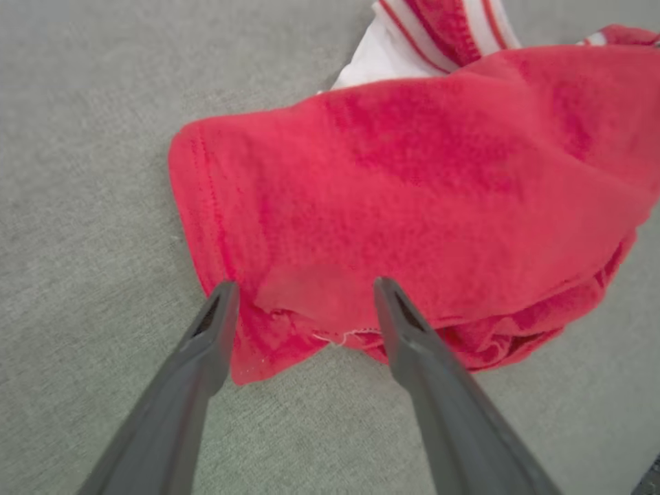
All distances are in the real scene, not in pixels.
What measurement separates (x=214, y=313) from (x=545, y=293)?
0.136 meters

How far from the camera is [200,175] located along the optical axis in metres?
0.146

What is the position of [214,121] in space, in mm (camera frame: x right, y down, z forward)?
(-53, -57, 148)

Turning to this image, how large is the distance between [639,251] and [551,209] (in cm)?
14.8

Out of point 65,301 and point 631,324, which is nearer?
point 65,301

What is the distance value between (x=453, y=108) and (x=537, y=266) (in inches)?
2.87

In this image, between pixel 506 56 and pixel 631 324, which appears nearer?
pixel 506 56

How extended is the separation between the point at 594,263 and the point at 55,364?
0.798 feet

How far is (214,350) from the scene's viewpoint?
0.259 ft

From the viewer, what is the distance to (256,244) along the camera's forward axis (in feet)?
0.486

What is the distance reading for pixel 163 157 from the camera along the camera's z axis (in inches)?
6.74

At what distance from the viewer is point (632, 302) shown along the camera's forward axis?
0.221 m

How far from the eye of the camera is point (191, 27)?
18.2 cm

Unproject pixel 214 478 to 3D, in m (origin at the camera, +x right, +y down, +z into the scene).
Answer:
(-0.052, 0.104, 0.149)

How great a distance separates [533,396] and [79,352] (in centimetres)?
23.6

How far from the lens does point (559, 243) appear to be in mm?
140

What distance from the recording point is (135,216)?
16.2 centimetres

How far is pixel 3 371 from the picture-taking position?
14.0 centimetres

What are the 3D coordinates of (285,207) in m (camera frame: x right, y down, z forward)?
(-0.020, -0.017, 0.146)

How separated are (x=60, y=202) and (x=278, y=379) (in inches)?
5.50
